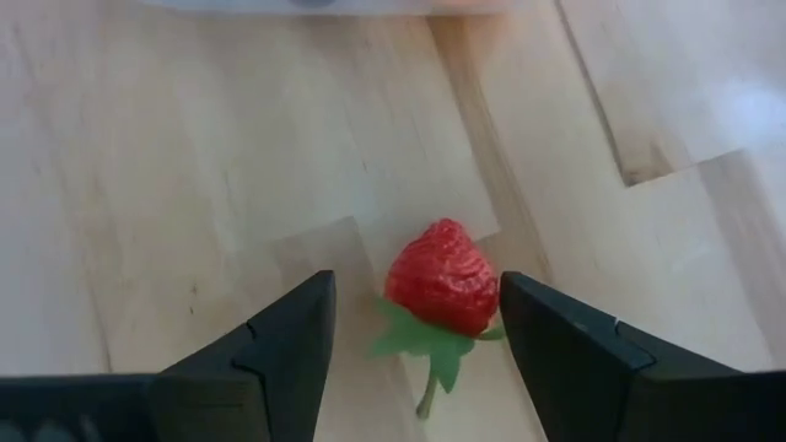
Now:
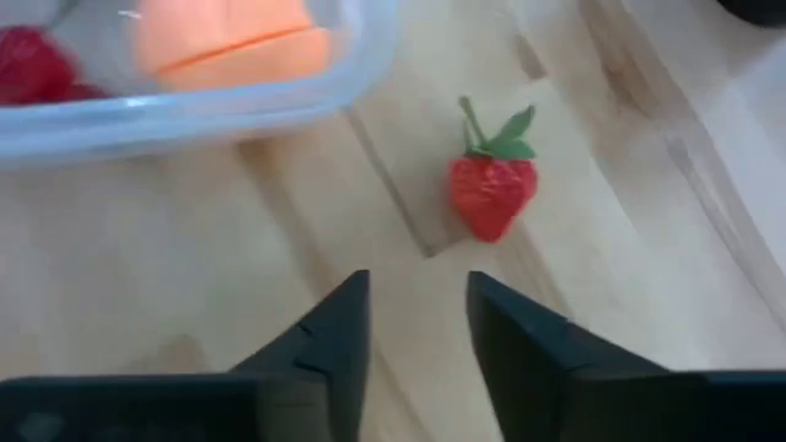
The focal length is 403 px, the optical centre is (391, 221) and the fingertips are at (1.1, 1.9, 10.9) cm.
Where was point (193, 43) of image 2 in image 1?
out of view
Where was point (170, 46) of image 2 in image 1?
out of view
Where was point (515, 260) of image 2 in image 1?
[734, 209]
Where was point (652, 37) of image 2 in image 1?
out of view
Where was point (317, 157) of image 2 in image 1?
[515, 47]
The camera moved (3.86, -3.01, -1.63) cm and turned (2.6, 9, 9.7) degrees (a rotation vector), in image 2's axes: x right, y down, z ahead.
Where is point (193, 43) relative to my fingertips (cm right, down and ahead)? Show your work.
Same point in image 1: out of view, so can't triangulate
Depth by eye ≈ 12.4 cm
Right of the camera ≈ -6.2 cm
Down from the camera ≈ -5.6 cm
From the fingertips = (right, down, depth) - fingertips = (-6.2, -5.6, 12.4) - (1.1, 1.9, 10.9) = (-7.3, -7.5, 1.5) cm
Is that point where the fingertips would close? no
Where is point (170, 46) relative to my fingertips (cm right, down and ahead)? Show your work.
Same point in image 1: out of view, so can't triangulate
Depth by eye ≈ 12.5 cm
Right of the camera ≈ -7.0 cm
Down from the camera ≈ -5.5 cm
From the fingertips = (right, down, depth) - fingertips = (-7.0, -5.5, 12.5) - (1.1, 1.9, 10.9) = (-8.1, -7.4, 1.6) cm
Is that point where the fingertips would close? no
